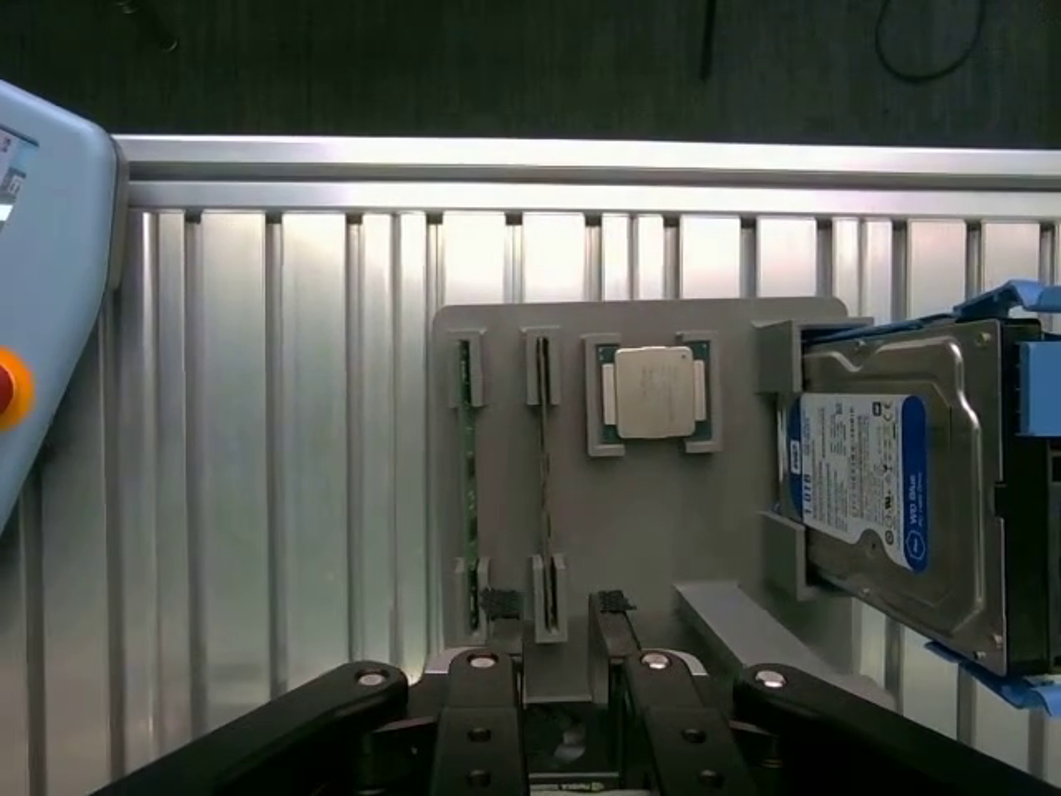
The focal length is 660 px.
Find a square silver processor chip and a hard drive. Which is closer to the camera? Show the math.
Square silver processor chip: at (654, 377), depth: about 31.0 cm
Hard drive: at (915, 485), depth: about 21.4 cm
Depths: 21.4 < 31.0
Closer: hard drive
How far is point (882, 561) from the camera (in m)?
0.235
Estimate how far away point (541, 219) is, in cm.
32.8
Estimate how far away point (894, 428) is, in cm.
22.5
